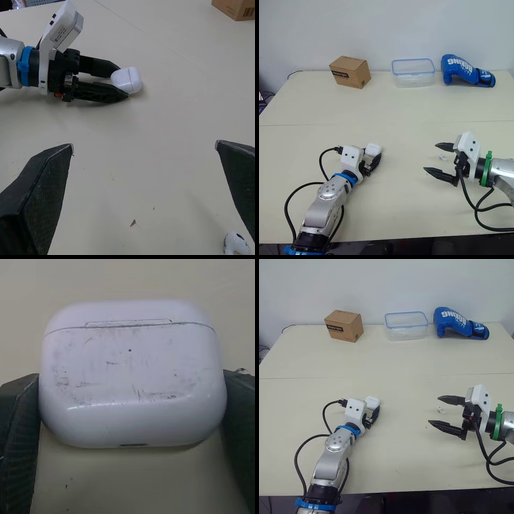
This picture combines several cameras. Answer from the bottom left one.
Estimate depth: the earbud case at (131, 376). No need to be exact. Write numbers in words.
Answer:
Nine centimetres
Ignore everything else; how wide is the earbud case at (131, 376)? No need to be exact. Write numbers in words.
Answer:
Five centimetres
